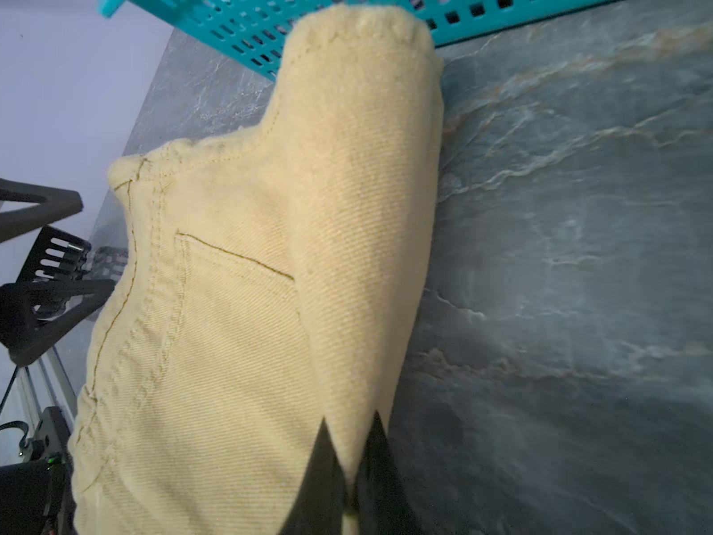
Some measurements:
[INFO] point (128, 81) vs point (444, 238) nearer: point (444, 238)
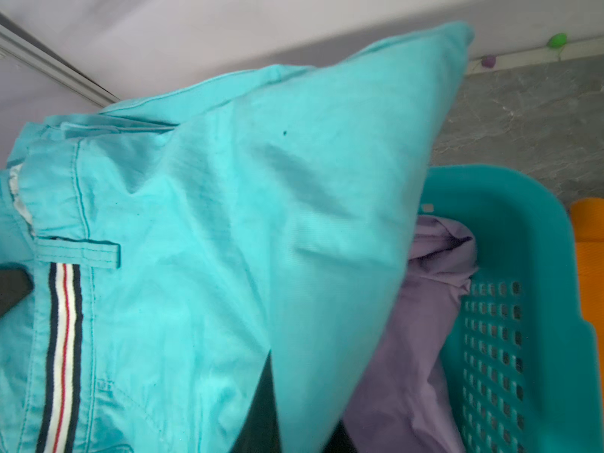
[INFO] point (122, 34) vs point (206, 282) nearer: point (206, 282)
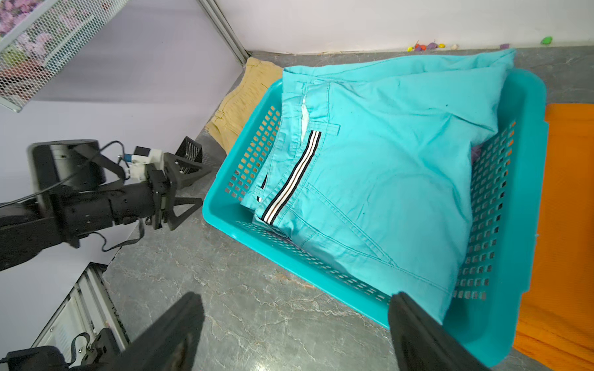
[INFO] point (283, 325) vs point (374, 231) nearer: point (374, 231)
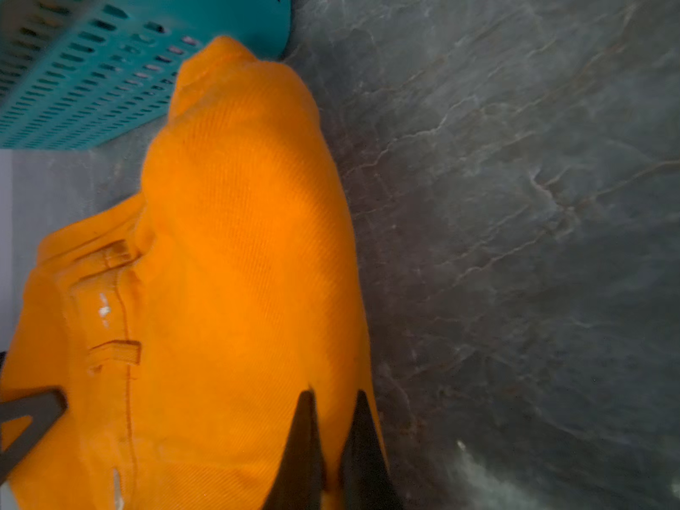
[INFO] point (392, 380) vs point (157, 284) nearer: point (392, 380)
